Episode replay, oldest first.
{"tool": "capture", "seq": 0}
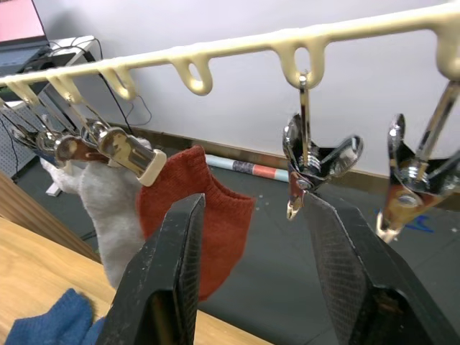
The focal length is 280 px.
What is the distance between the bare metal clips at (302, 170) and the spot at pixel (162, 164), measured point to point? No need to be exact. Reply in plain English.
The segment joining the bare metal clips at (302, 170) and the spot at pixel (162, 164) has a length of 88 mm.
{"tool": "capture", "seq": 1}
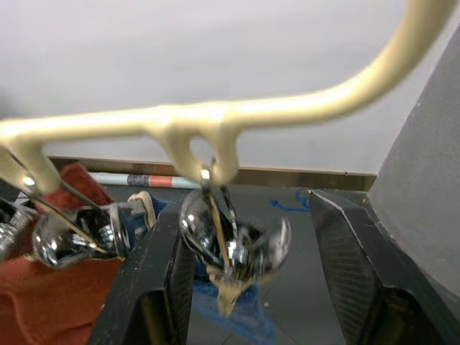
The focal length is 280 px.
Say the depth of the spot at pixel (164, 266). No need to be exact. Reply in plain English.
From the lens, the spot at pixel (164, 266) is about 64 mm away.
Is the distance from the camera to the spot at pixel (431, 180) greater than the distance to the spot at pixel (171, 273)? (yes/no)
yes
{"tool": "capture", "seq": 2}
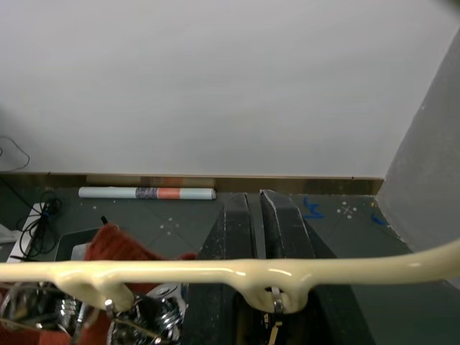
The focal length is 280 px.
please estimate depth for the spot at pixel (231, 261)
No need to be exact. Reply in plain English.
Measured from the camera, the spot at pixel (231, 261) is 62 mm away.
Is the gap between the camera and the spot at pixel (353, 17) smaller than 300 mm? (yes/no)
no
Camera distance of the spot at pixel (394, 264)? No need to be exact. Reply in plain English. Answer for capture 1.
The range from the camera to the spot at pixel (394, 264) is 63 mm.
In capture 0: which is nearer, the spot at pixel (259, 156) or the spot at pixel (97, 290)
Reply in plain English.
Of the spot at pixel (259, 156) and the spot at pixel (97, 290), the shallower in depth is the spot at pixel (97, 290).
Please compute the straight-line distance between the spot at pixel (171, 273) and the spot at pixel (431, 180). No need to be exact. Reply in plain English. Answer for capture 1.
Measured in 3D, the distance from the spot at pixel (171, 273) to the spot at pixel (431, 180) is 849 mm.
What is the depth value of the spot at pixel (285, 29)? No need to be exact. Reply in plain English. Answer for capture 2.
The camera is separated from the spot at pixel (285, 29) by 636 mm.
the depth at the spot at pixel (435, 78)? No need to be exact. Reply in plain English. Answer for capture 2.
Measured from the camera, the spot at pixel (435, 78) is 682 mm away.
